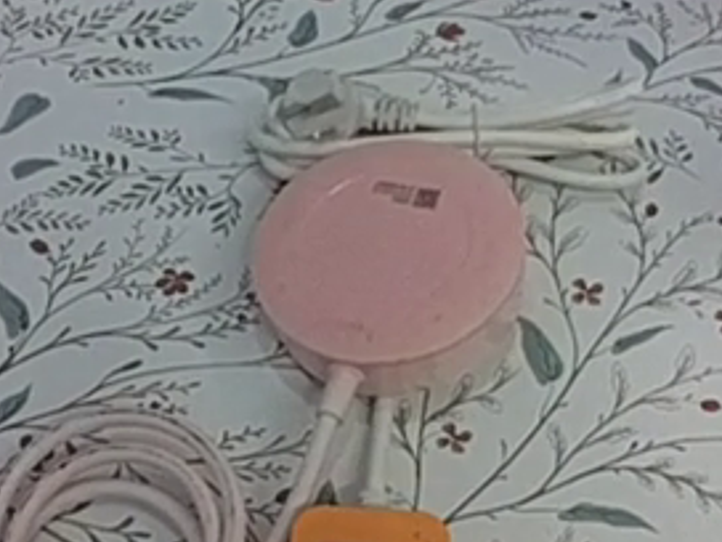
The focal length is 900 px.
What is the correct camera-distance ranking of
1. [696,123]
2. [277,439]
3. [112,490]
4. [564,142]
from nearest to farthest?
[112,490] → [277,439] → [564,142] → [696,123]

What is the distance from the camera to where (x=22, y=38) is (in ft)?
1.49

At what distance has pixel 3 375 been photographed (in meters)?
0.33

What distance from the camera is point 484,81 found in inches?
17.17

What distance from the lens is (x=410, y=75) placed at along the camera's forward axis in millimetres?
436

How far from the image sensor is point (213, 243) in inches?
14.71

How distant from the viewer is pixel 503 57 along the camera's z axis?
0.45 meters

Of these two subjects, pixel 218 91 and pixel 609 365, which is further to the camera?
pixel 218 91

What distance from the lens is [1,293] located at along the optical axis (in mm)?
355

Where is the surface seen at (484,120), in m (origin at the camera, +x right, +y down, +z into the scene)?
(0.053, -0.064, 0.379)

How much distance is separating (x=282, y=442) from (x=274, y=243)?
0.241 ft

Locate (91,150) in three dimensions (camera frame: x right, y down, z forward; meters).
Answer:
(-0.125, -0.055, 0.403)

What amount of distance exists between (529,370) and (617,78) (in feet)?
0.59

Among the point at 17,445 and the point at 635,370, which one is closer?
the point at 17,445

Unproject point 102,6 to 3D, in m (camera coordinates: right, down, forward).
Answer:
(-0.142, -0.143, 0.467)

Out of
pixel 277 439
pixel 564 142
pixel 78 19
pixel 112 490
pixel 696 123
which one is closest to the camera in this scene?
pixel 112 490

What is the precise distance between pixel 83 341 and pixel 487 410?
15.7 cm

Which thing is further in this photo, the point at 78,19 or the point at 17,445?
the point at 78,19

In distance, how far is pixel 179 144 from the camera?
1.330 ft

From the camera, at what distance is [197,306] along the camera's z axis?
355mm

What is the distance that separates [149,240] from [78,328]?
0.165 feet

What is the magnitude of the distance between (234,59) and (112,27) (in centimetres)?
7.4

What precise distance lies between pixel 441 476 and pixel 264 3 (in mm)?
278
